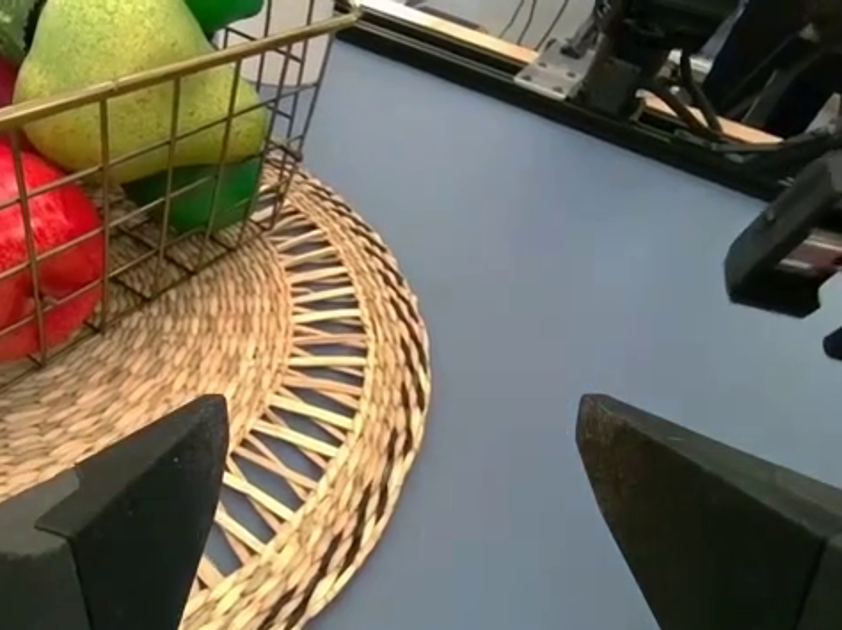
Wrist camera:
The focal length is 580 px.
Measured at the fingertips, my distance to the pear located at (103,38) is 170 mm.
